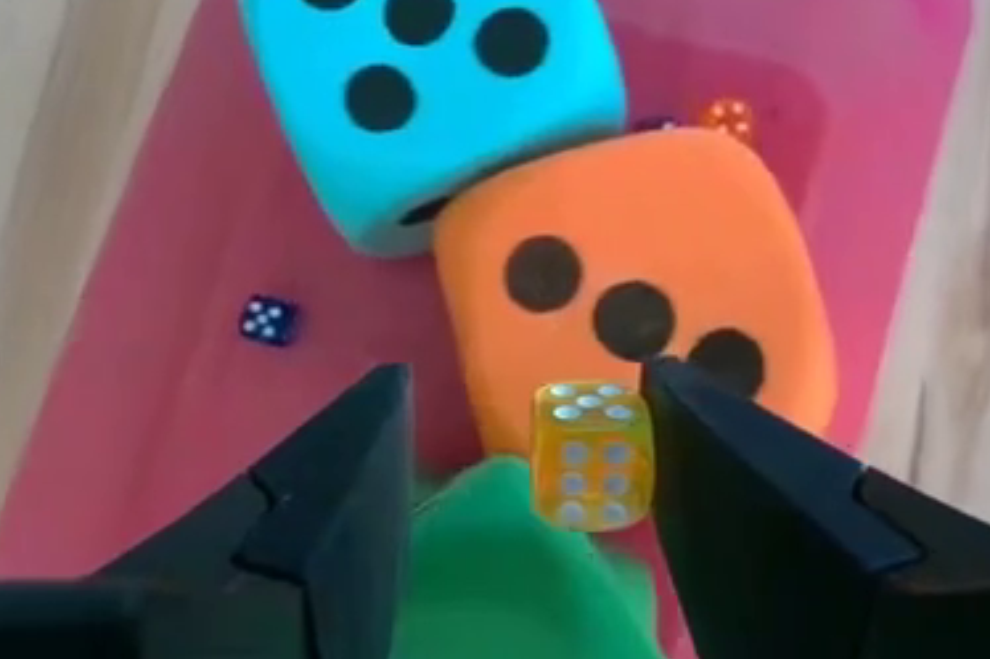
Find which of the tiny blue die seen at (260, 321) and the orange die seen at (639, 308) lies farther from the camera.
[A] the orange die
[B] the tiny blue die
[B] the tiny blue die
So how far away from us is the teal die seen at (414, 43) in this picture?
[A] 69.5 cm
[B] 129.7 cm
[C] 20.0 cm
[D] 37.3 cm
[C] 20.0 cm
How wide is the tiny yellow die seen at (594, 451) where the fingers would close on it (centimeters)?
1.3 cm
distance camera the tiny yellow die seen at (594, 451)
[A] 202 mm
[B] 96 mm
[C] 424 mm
[B] 96 mm
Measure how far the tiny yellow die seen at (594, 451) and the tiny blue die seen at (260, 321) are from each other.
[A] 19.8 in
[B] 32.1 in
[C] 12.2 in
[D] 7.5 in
[D] 7.5 in
